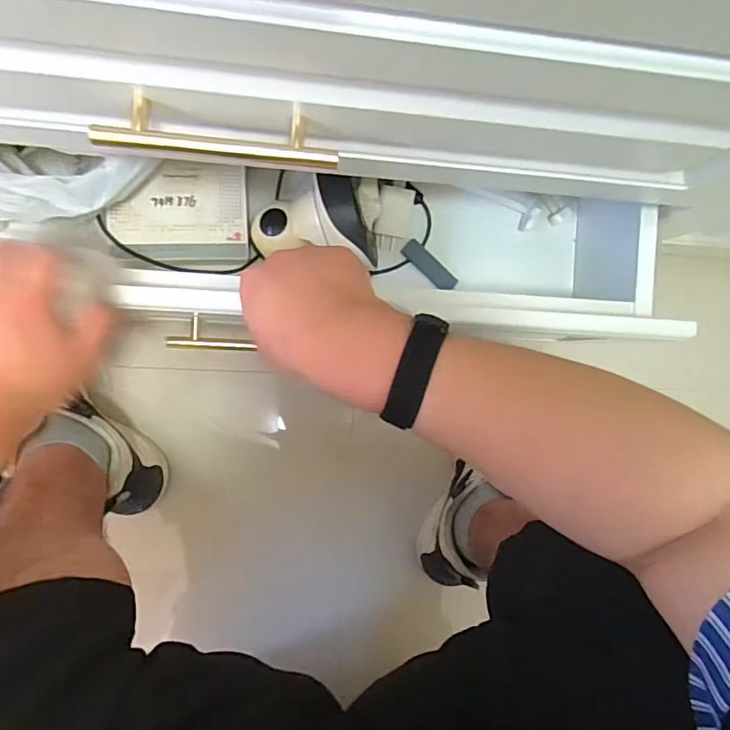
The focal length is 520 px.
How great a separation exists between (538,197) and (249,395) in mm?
650

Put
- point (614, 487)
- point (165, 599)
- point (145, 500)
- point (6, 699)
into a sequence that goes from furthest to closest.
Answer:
point (165, 599), point (145, 500), point (6, 699), point (614, 487)

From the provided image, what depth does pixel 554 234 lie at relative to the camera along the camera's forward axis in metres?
0.640

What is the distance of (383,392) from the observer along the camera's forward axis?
1.023 feet

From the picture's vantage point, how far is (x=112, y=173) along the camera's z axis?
456 millimetres

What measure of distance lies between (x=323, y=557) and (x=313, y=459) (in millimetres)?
178

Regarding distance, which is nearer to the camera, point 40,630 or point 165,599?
point 40,630

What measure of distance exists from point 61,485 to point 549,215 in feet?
2.021

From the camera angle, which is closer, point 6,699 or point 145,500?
point 6,699

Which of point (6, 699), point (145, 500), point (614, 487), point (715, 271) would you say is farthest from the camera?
point (715, 271)

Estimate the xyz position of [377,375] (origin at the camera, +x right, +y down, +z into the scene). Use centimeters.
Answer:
(0.7, 0.6, 31.1)

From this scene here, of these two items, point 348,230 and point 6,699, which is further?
point 348,230

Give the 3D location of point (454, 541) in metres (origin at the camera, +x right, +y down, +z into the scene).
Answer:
(0.115, 0.228, 0.668)

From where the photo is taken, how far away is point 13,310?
34.6 cm

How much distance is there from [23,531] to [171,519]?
2.063ft

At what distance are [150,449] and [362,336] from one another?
18.84 inches

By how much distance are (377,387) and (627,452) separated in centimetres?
13.9

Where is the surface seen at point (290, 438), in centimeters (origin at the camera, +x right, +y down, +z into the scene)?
(-14.5, 14.3, 101.1)

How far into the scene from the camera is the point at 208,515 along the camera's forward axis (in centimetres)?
100.7

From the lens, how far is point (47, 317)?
360 mm

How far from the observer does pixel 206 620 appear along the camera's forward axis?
94.8 cm

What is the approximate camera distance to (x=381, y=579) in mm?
885

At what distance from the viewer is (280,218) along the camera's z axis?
52.6cm
